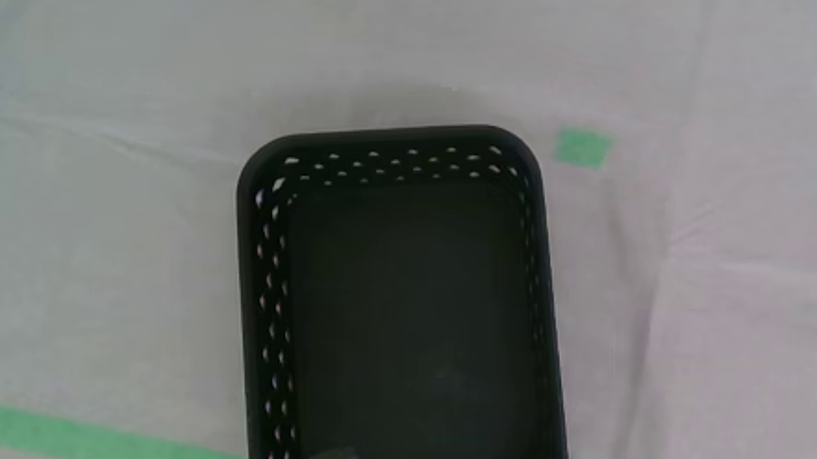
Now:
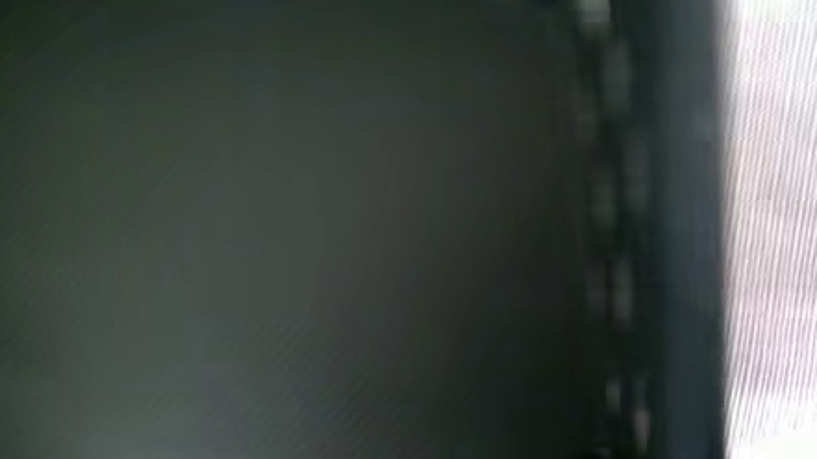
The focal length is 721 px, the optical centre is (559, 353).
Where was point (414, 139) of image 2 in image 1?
[484, 236]
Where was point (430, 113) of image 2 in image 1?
[490, 229]
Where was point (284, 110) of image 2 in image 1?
[446, 224]
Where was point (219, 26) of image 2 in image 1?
[430, 199]
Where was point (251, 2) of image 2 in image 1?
[440, 193]
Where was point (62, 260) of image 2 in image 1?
[368, 263]
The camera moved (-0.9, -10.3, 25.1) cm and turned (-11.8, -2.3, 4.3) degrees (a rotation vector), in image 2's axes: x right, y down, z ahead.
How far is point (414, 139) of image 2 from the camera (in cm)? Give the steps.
Match in image 1: (484, 236)
Lens distortion: small
Corrected for the turn = (484, 236) rotated by (11.8, 2.3, -4.3) degrees = (495, 82)
Parallax in x = 495 - 414 = 81 px
Pixels from centre = 495 - 559 = -64 px
Depth = (focal length · move right - pixels from centre · move ahead) / parallax = (721 · (-0.9) - (-64) · 25.1) / 81 = (-648.9 - (-1606.4)) / 81 = 957.5 / 81 = 11.8 cm
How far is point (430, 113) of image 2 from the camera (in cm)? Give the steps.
Match in image 1: (490, 229)
Lens distortion: small
Corrected for the turn = (490, 229) rotated by (11.8, 2.3, -4.3) degrees = (501, 74)
Parallax in x = 501 - 430 = 71 px
Pixels from centre = 501 - 559 = -58 px
Depth = (focal length · move right - pixels from centre · move ahead) / parallax = (721 · (-0.9) - (-58) · 25.1) / 71 = (-648.9 - (-1455.8)) / 71 = 806.9 / 71 = 11.4 cm
